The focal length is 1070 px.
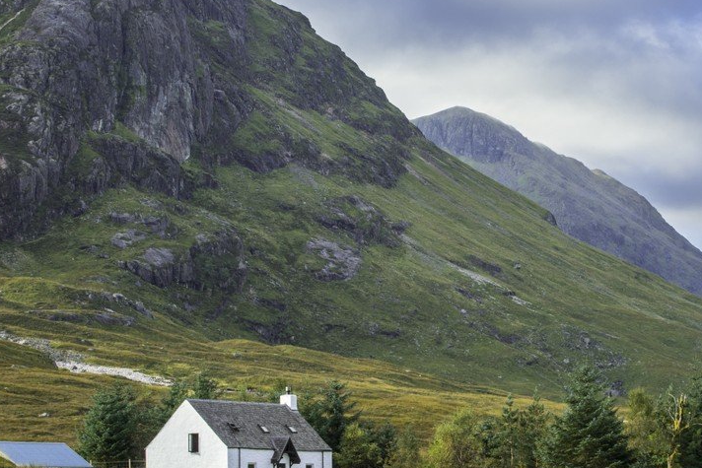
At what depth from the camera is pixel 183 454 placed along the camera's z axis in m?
77.3

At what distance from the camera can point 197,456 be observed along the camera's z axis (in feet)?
251

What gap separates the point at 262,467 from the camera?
76591 millimetres

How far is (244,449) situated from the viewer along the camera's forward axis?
247 ft

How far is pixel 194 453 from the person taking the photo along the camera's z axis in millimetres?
76588

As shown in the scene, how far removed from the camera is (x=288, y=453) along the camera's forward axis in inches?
3109

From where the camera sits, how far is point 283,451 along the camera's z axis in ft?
255
